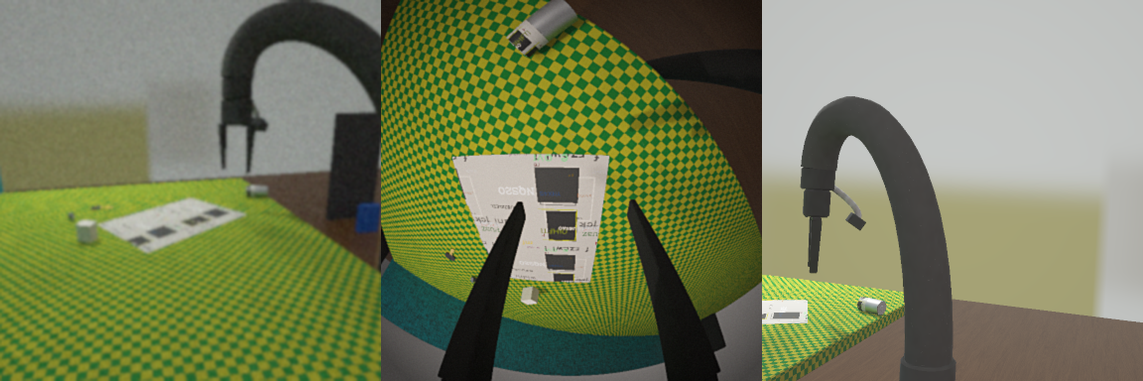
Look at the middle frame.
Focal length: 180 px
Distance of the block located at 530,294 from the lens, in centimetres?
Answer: Its depth is about 37.7 cm.
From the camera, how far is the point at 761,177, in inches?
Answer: The depth is 48.5 in.
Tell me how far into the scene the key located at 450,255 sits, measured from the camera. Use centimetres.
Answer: Depth: 34.2 cm.
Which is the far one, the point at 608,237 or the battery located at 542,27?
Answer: the point at 608,237
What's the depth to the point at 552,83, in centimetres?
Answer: Roughly 16.8 cm.
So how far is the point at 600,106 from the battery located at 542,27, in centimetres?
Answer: Estimated: 10.3 cm.
